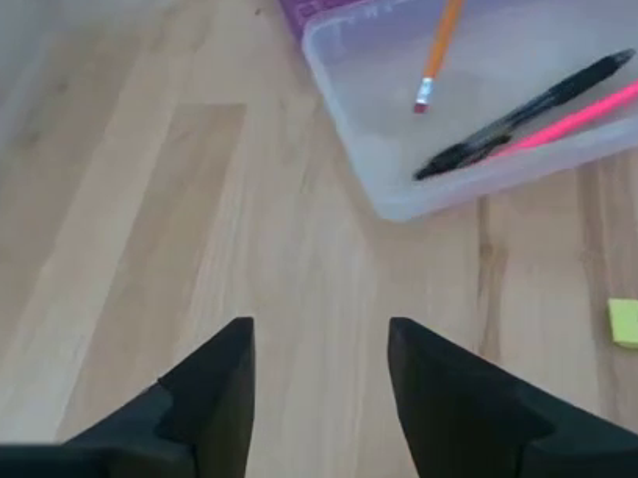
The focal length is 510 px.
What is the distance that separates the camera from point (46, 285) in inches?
10.46

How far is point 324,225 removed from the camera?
0.876ft

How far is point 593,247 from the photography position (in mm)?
244

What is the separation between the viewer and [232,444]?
7.8 cm

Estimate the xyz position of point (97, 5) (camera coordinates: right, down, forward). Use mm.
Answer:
(-180, -190, 400)

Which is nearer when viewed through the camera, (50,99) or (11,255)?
(11,255)

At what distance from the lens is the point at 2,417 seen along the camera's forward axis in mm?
228

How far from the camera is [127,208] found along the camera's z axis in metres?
0.29

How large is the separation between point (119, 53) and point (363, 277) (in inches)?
10.06

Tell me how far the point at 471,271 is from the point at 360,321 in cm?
5.8

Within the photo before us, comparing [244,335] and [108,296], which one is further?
[108,296]

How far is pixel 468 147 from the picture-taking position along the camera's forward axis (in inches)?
10.91

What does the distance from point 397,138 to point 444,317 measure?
109 mm

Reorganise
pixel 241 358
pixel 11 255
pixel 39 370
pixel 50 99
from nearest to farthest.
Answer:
pixel 241 358 < pixel 39 370 < pixel 11 255 < pixel 50 99

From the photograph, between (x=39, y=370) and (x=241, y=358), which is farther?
(x=39, y=370)

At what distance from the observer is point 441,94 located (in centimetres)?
30.3

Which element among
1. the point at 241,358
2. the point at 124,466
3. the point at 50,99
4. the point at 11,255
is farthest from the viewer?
the point at 50,99

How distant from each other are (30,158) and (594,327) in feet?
1.10

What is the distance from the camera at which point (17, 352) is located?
246mm

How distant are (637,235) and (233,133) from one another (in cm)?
21.8

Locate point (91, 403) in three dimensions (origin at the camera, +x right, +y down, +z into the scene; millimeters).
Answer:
(-107, 78, 228)

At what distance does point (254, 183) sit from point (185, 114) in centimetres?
7.8

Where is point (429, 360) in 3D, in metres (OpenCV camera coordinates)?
(0.018, 0.020, 0.085)
